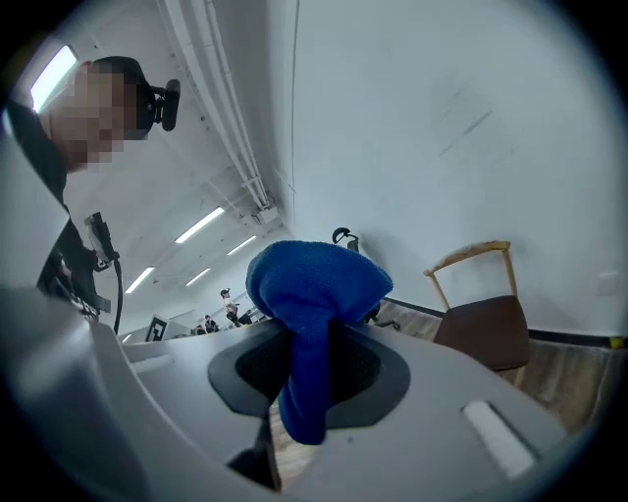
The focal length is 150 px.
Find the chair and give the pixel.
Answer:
(486, 319)

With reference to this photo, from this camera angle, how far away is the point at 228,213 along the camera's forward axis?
3995 millimetres

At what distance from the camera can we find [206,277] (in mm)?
5619

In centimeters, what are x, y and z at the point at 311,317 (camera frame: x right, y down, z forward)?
(-0.2, 4.1, 8.3)

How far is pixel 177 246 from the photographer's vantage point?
11.535 feet

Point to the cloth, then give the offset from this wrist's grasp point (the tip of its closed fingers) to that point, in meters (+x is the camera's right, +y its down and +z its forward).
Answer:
[314, 295], offset (0.007, -0.024, -0.021)

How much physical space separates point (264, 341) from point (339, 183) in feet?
4.44

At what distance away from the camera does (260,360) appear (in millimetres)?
63

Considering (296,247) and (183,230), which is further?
(183,230)

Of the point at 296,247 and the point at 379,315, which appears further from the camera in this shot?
the point at 379,315

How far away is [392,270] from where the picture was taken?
130.8 centimetres

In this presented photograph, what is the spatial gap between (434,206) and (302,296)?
835 millimetres

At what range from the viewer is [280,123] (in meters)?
1.36

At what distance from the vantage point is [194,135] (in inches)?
68.60

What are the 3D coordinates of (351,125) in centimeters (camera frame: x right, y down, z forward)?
(22.1, -72.5, 72.4)

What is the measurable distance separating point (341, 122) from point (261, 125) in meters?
1.78

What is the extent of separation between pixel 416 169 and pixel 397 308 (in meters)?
1.50

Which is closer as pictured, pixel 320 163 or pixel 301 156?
pixel 320 163

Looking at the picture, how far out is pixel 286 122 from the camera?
1.27m
